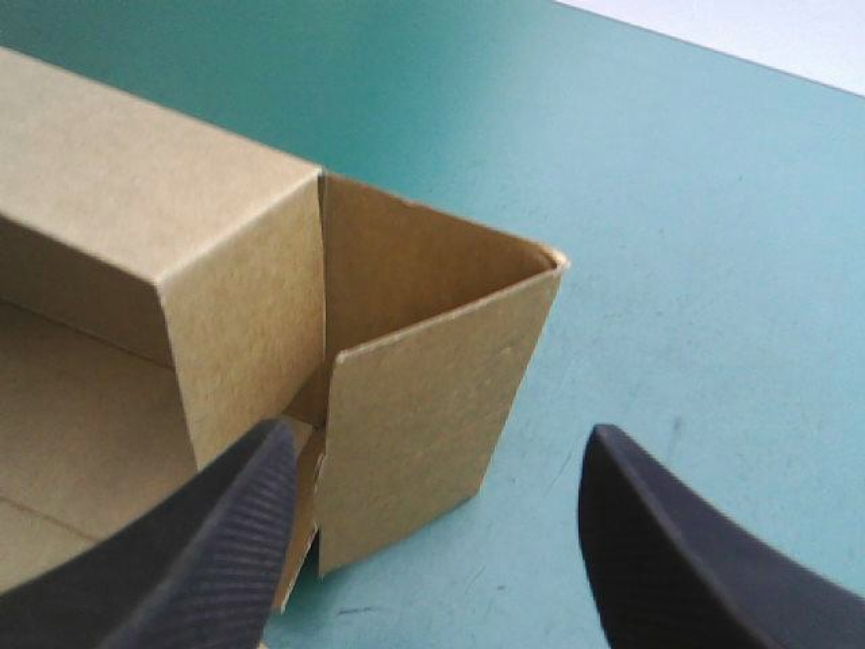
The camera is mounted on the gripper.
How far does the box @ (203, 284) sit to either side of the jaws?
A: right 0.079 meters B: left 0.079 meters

B

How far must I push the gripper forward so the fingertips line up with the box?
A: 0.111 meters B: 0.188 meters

A

